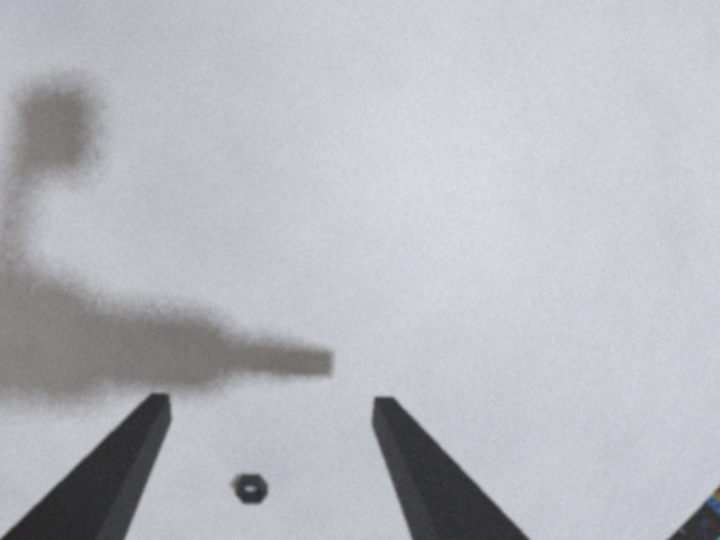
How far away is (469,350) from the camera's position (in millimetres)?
225

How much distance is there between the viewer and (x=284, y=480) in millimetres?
224

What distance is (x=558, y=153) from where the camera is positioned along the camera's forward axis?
0.210 meters

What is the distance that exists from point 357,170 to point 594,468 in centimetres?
26.6

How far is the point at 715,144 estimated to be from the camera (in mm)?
234

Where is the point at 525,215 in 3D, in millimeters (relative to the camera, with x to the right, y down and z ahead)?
(84, -27, 213)

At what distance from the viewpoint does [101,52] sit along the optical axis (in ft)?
0.515

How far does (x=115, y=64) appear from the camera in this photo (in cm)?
16.0

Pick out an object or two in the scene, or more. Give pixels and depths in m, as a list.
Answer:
- nut (251,495): 0.219 m

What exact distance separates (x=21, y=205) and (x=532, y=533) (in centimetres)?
38.7

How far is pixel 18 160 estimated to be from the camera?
0.159 meters

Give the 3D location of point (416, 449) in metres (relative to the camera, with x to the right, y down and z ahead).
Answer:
(0.019, 0.056, 0.132)

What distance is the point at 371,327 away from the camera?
211 mm

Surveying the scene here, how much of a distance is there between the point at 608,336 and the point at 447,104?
6.60 inches

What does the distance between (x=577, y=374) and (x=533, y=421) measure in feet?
0.124
